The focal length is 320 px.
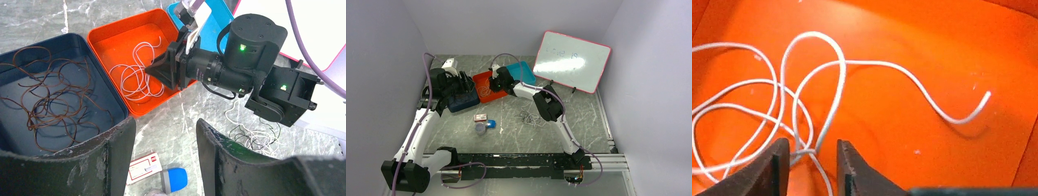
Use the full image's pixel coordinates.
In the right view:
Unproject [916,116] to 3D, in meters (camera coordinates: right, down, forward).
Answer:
(0.024, 0.010, 0.162)

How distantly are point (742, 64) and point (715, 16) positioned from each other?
3.3cm

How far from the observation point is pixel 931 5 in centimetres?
16.9

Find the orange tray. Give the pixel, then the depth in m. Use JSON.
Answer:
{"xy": [950, 41], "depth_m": 0.166}

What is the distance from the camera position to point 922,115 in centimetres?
16.2

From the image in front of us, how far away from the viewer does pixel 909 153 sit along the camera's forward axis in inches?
6.26

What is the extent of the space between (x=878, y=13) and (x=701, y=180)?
129 mm

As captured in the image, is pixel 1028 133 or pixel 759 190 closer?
pixel 759 190

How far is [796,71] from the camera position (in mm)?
168

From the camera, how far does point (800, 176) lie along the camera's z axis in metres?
0.16

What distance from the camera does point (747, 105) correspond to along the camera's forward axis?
167mm

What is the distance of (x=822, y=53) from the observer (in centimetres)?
16.9

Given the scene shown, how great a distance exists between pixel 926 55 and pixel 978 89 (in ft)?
0.10

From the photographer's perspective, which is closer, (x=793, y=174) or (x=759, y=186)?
(x=759, y=186)

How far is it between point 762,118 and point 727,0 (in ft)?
0.23

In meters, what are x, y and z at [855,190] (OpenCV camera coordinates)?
(-0.003, 0.026, 0.089)

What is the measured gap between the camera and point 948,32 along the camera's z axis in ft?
0.55
